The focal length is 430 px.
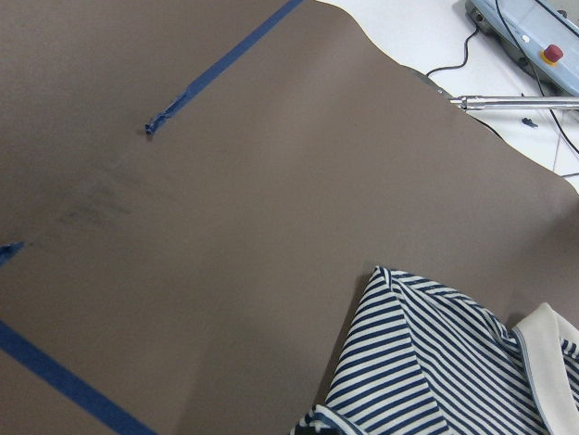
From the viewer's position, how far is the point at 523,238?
15.65 inches

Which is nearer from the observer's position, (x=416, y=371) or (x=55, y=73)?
(x=416, y=371)

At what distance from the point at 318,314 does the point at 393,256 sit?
0.277 feet

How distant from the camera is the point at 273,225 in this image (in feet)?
1.010

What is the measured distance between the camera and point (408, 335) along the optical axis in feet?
0.959

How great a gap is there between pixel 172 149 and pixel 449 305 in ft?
0.776

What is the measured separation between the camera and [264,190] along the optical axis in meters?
0.319

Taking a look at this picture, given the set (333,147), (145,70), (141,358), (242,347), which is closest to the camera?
(141,358)

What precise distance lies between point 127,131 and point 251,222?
0.107 m

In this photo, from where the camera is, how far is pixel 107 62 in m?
0.322

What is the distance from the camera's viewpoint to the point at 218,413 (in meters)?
0.238

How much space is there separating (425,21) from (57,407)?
74.9cm

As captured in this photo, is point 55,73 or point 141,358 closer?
point 141,358

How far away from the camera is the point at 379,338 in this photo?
0.936 feet

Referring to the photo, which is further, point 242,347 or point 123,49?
point 123,49

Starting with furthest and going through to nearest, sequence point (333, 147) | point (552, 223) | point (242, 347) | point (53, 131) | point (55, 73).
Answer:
point (552, 223)
point (333, 147)
point (55, 73)
point (53, 131)
point (242, 347)

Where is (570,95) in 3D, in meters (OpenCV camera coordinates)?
(0.482, -0.209, 0.741)

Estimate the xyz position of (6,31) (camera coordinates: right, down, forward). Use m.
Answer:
(-0.201, -0.132, 0.304)

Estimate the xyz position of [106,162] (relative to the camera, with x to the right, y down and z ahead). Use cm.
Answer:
(-12.1, -3.6, 28.5)

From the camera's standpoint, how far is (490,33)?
2.539 feet

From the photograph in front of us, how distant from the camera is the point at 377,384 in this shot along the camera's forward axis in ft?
0.874

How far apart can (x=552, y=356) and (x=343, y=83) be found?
0.941ft

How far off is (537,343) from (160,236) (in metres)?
0.288
